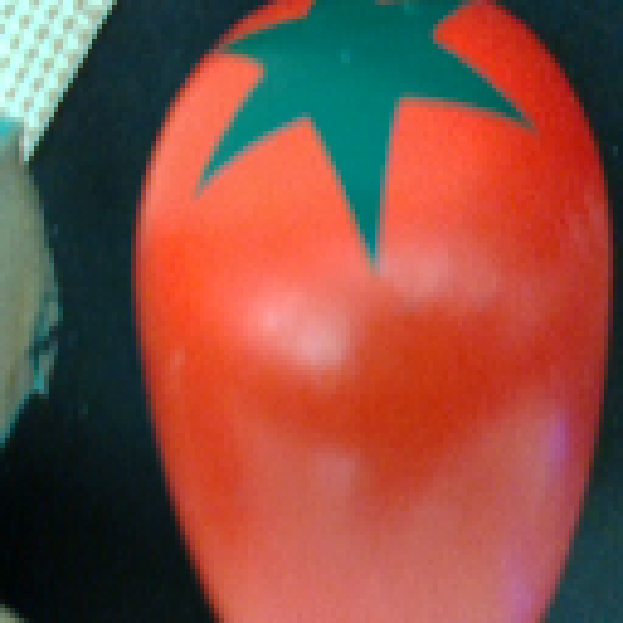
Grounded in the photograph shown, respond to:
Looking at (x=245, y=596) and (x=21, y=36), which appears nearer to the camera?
(x=245, y=596)

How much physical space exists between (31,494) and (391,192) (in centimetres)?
8.6

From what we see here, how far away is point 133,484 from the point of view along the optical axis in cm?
10.1

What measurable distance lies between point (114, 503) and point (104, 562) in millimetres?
11

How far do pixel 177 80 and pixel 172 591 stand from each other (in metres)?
0.070

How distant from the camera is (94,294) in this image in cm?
8.8

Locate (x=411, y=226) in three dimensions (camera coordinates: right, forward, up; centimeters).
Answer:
(0.7, 4.2, 0.5)

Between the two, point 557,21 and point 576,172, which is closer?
point 576,172

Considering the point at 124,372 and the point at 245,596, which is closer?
the point at 245,596

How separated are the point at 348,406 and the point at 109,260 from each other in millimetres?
53

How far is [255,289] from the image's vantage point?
0.137ft

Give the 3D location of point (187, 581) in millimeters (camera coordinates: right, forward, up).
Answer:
(-23, 110, -37)

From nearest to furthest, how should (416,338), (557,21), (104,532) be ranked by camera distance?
(416,338)
(557,21)
(104,532)

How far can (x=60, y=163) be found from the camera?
0.081 meters

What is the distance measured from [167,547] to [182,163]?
0.074 m

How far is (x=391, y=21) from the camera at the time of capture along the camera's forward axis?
2.04 inches

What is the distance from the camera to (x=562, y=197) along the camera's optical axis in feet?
0.165

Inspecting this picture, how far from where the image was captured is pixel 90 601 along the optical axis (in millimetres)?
111

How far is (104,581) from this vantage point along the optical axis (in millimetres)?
109

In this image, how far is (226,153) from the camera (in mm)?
45

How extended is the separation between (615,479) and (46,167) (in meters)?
0.098

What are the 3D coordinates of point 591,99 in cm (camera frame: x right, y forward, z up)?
(3.7, 7.8, 2.1)

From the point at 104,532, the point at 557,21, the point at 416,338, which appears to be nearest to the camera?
the point at 416,338
